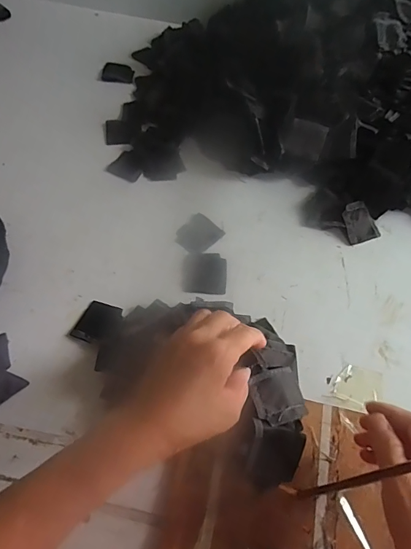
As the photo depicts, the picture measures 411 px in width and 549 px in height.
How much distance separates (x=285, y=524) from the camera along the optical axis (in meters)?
0.35

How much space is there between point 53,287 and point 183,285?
15.6cm

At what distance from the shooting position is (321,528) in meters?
0.35

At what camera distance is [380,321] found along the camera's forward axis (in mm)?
477

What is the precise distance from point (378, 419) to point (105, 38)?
0.82 meters

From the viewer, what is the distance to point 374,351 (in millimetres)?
457

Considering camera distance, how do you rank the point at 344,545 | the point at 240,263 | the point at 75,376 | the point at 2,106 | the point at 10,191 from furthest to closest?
the point at 2,106, the point at 10,191, the point at 240,263, the point at 75,376, the point at 344,545

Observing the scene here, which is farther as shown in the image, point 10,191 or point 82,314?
point 10,191

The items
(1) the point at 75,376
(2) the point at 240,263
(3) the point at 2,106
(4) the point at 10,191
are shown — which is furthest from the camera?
(3) the point at 2,106

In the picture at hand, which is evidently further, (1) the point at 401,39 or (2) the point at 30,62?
(2) the point at 30,62

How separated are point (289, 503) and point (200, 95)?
543mm

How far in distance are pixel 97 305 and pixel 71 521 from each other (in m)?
0.25

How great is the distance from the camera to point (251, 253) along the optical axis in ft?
1.69

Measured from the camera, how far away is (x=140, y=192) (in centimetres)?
56.2

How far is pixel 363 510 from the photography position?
0.36 m

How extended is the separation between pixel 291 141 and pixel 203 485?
434mm

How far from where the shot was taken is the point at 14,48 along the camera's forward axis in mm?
718

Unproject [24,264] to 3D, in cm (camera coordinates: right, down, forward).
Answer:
(-22.3, -1.2, 48.5)

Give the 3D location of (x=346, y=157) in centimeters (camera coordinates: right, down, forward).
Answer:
(19.9, -16.5, 55.5)

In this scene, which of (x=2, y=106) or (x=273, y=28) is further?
(x=2, y=106)

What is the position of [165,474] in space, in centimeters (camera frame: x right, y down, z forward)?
(-3.7, 18.8, 37.1)

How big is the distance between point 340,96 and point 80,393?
50.3 cm

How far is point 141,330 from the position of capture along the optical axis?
1.419ft
